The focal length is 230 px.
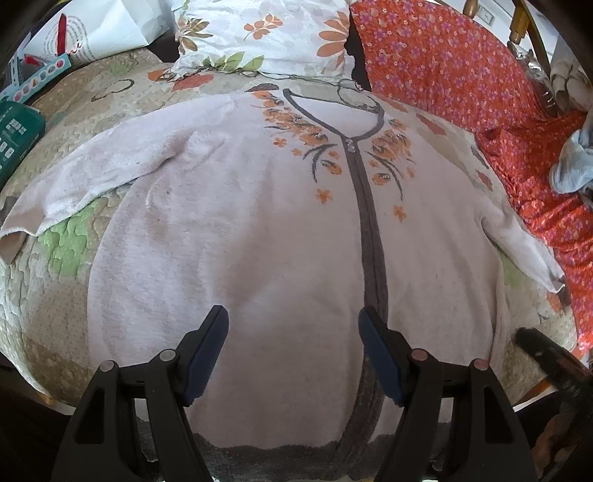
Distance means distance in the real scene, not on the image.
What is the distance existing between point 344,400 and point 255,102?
15.06 inches

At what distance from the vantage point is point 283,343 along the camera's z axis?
0.131m

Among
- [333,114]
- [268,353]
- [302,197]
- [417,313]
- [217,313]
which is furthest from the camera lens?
[333,114]

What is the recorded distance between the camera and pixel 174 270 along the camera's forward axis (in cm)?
13.9

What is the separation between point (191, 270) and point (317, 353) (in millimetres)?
98

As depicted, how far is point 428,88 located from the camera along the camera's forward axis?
43.5 centimetres

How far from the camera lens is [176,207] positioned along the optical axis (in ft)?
0.552

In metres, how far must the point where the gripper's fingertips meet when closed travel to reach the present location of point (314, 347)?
0.030

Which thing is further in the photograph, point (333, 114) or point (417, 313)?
point (333, 114)

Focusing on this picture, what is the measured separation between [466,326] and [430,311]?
0.050m

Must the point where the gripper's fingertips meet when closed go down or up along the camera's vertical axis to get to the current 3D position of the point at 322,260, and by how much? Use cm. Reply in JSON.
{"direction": "up", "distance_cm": 2.6}

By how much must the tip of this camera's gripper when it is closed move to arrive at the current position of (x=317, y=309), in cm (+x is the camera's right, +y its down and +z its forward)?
(1.5, 0.5, 1.5)

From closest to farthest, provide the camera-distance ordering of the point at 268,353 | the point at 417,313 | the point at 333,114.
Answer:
the point at 268,353
the point at 417,313
the point at 333,114

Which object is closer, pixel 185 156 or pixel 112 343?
pixel 112 343

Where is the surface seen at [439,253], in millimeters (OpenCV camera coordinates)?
(146, 5, 195)

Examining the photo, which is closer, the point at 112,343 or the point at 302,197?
the point at 112,343

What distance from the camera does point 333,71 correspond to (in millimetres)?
392

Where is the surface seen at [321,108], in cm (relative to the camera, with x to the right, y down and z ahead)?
(4.6, -22.9, 32.2)

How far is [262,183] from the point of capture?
0.655 feet

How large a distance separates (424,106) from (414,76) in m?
0.103

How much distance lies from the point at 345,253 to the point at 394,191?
11.4cm

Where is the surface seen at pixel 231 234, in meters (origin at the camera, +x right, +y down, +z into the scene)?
(-0.046, -0.011, 0.164)

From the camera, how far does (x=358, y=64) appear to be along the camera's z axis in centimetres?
42.5

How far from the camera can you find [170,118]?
24.3 centimetres

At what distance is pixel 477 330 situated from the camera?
6.08 inches

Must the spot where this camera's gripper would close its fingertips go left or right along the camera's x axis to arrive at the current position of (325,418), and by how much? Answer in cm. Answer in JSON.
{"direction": "right", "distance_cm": 2.0}

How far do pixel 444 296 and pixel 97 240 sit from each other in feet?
0.988
